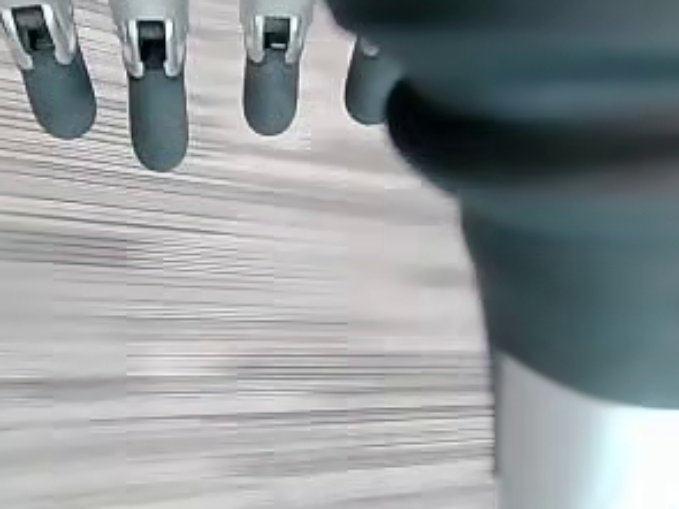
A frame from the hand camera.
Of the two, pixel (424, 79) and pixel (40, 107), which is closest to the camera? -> Pixel (424, 79).
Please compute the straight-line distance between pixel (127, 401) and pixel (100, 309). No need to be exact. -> 0.09 m.
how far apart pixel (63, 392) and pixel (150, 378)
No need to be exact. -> 0.08 m.
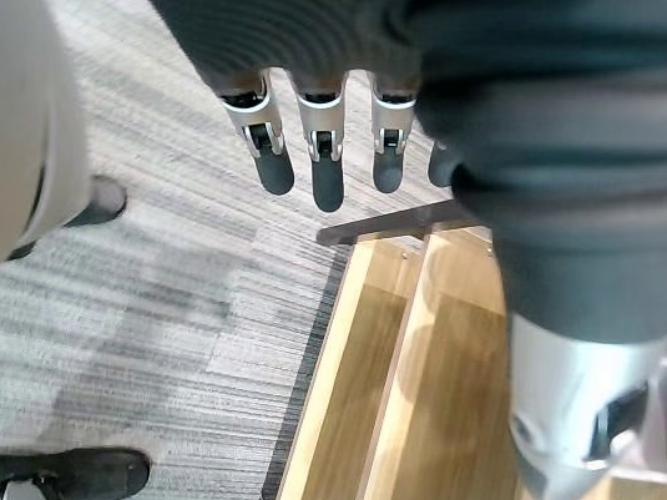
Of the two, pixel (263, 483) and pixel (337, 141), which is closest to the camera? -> Pixel (337, 141).
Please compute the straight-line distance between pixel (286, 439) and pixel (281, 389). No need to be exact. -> 0.08 m.
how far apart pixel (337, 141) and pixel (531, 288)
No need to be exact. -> 0.11 m.
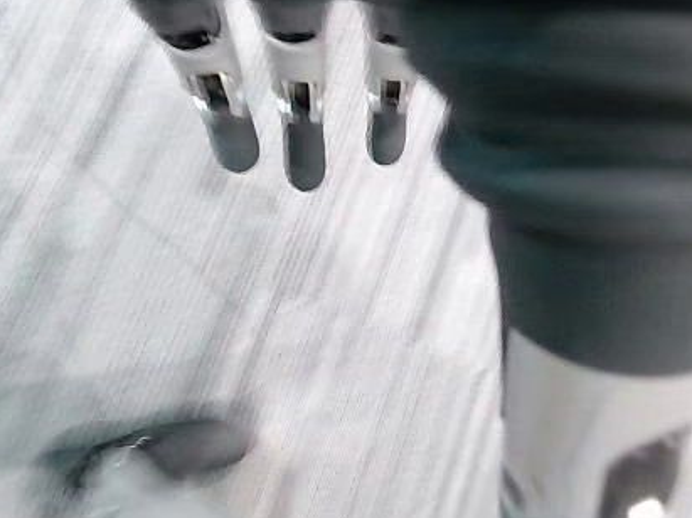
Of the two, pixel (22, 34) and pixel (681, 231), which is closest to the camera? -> Pixel (681, 231).
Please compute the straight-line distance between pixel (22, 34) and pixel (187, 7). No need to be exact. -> 0.53 m.
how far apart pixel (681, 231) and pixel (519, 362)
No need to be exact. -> 0.05 m.
